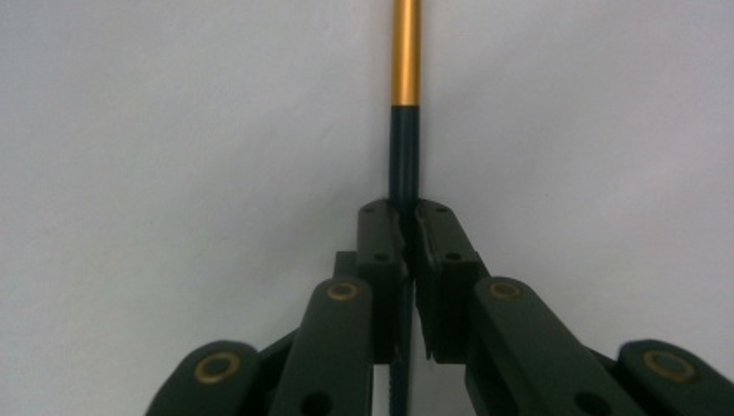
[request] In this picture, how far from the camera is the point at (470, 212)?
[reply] 0.111 meters.
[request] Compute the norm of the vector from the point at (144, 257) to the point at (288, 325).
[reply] 0.046 meters.
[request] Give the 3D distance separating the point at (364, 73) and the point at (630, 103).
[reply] 0.077 meters.
